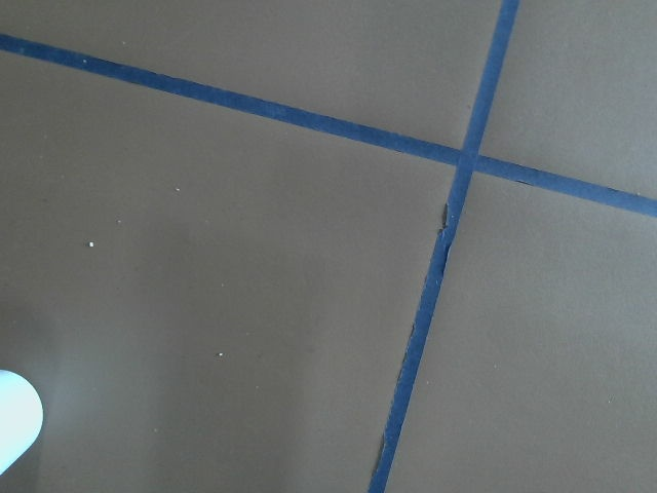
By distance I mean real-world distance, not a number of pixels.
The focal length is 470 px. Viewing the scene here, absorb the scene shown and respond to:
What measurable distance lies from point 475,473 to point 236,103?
0.275 m

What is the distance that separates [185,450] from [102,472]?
57 millimetres

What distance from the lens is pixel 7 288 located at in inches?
11.98

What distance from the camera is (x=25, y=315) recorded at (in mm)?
305

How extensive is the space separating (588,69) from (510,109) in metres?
0.052

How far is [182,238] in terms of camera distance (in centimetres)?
29.9

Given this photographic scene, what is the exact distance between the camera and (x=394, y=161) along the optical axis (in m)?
0.292

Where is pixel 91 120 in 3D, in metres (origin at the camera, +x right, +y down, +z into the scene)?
(-0.150, -0.078, 0.298)

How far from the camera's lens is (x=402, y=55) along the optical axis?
28.9 centimetres

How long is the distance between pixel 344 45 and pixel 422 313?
17.2 cm

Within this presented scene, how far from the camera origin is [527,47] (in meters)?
0.286

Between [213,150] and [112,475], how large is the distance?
0.219 m

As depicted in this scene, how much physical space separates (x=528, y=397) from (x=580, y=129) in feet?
0.548

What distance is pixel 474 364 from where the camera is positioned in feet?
0.967

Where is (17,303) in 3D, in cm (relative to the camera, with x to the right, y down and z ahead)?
(-20.1, 3.8, 30.5)

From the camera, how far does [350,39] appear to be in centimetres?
29.0

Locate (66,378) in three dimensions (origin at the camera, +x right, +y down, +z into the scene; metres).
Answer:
(-0.170, 0.086, 0.305)

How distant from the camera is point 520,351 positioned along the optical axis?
0.962 feet
